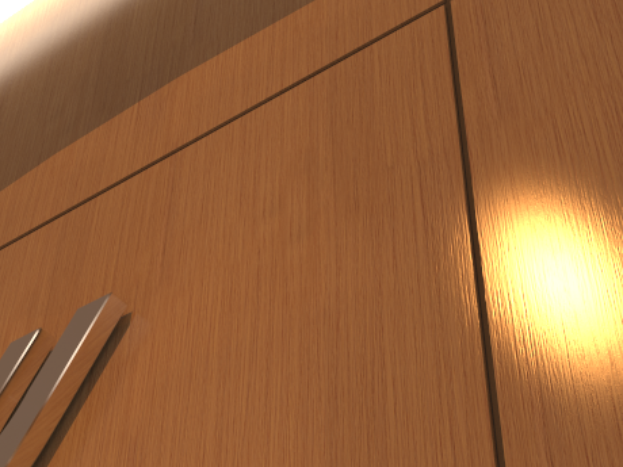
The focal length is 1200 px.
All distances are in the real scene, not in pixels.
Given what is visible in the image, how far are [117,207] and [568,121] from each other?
73 cm

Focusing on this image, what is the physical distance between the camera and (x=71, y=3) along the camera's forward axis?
2323 millimetres

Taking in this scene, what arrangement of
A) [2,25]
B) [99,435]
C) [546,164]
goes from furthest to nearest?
[2,25] > [99,435] > [546,164]

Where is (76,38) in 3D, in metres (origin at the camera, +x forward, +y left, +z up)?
(2.20, 0.44, 0.36)

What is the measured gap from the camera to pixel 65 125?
2013mm

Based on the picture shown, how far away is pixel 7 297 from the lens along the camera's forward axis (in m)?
1.79

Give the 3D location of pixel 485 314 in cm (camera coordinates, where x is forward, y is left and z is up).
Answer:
(119, -17, -8)

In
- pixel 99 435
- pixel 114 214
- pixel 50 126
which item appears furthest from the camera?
pixel 50 126

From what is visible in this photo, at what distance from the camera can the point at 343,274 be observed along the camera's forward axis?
135cm

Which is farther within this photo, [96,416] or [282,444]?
[96,416]

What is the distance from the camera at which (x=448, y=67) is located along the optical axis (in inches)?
57.0

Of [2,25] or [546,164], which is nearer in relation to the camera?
[546,164]

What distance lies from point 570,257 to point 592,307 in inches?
2.6

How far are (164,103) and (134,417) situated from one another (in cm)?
58

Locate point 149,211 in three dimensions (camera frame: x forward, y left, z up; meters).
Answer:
(1.68, 0.23, 0.03)

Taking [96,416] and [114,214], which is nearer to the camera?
[96,416]

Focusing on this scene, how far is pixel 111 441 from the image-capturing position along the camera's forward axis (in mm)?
1434

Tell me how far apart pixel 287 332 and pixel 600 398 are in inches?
15.7

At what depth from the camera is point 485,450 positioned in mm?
1098

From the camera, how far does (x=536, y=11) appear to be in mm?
1405

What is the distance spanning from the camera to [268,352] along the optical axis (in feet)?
4.43

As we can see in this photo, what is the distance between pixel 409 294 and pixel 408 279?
2 cm

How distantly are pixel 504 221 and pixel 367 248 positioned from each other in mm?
172
